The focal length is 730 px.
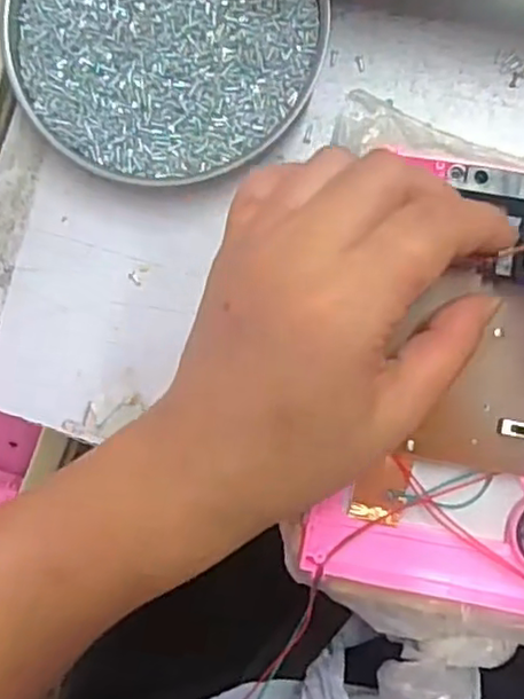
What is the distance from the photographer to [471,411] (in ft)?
0.899

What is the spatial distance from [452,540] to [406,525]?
18 mm

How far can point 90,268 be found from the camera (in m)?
0.332

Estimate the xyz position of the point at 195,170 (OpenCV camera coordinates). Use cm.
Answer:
(-2.8, -7.6, 30.9)

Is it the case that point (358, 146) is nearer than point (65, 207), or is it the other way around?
point (358, 146)

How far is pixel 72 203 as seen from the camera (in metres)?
0.336

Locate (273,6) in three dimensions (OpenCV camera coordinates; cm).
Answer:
(0.5, -14.5, 30.4)

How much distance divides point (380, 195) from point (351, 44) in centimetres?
13.5

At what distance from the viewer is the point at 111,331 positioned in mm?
332

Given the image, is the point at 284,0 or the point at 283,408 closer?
the point at 283,408

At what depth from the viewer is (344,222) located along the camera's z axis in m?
0.211

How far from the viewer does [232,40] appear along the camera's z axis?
31.0 centimetres

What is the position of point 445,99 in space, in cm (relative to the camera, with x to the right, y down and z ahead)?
(8.0, -10.9, 31.3)

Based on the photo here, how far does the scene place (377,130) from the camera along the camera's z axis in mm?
281

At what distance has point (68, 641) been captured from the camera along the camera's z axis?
0.251 metres

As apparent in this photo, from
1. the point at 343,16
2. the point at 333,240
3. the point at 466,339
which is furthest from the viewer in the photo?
the point at 343,16

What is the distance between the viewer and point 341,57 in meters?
0.317

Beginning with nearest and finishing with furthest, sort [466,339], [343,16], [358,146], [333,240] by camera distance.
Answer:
[333,240]
[466,339]
[358,146]
[343,16]

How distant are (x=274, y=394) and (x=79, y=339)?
0.151m

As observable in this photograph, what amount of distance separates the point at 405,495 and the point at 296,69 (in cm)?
18.1

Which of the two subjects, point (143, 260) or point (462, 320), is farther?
point (143, 260)

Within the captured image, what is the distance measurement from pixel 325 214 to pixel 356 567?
0.471 ft

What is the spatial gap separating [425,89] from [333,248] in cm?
14.6
